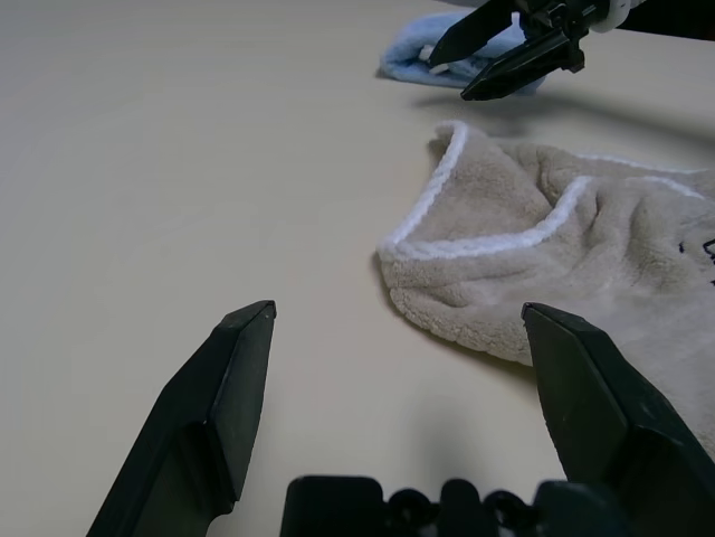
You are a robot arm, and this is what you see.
Q: Estimate the distance from the camera to the light blue folded towel located at column 413, row 41. Answer in a sentence.
A: From the lens, the light blue folded towel located at column 413, row 41 is about 449 mm away.
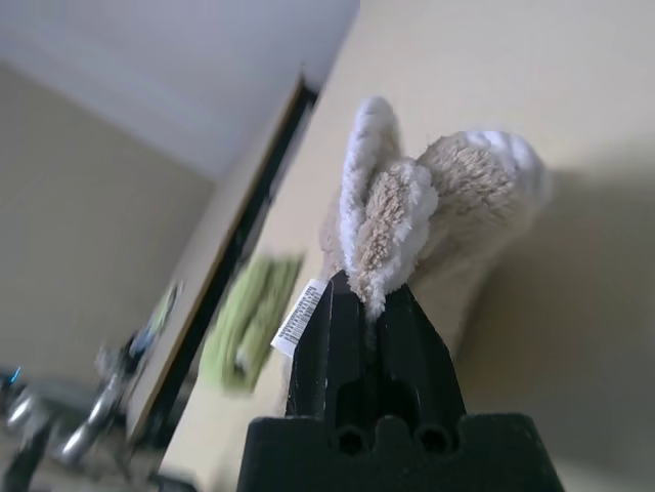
Q: Estimate the distance from the camera to the surface at column 348, row 222. Answer in a sentence.
A: From the lens, the surface at column 348, row 222 is about 119 mm away.
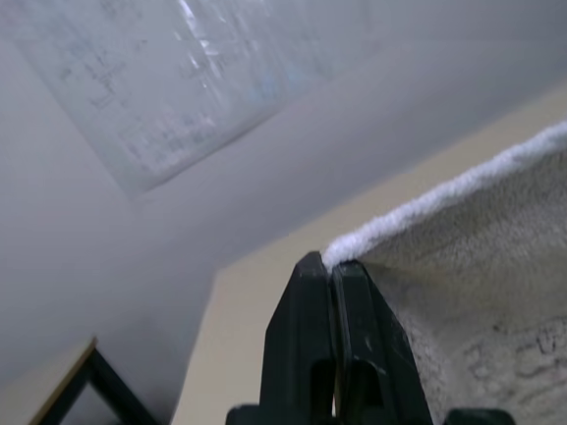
Q: Estimate the distance from the camera to the wall-mounted whiteboard located at column 170, row 74. Answer in a sentence.
A: From the lens, the wall-mounted whiteboard located at column 170, row 74 is about 1015 mm away.
